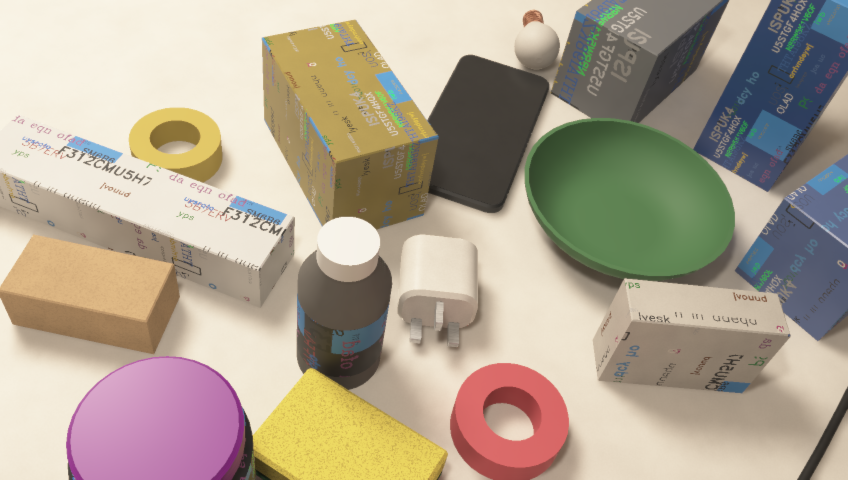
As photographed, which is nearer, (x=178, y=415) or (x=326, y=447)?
(x=178, y=415)

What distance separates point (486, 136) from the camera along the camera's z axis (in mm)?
589

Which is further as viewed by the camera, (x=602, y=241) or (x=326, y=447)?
(x=602, y=241)

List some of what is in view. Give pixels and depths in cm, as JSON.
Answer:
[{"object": "bottle", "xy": [343, 303], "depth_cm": 39.5}]

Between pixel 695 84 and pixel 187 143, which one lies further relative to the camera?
pixel 695 84

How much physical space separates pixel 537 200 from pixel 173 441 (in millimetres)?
302

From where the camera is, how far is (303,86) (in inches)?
19.69

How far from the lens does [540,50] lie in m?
0.63

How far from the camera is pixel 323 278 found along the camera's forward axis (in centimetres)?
39.4

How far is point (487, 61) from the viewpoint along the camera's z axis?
0.65 m

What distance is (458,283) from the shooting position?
0.47 m

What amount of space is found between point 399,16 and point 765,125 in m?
0.30

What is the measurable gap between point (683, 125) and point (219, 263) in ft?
1.24

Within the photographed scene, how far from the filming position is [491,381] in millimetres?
446

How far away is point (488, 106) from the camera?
61.1cm

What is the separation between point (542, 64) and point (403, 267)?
248 millimetres

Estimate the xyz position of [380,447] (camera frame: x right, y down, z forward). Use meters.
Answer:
(-0.022, 0.103, 0.407)

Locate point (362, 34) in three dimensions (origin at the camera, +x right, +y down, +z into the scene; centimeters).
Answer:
(-4.1, -13.6, 54.1)
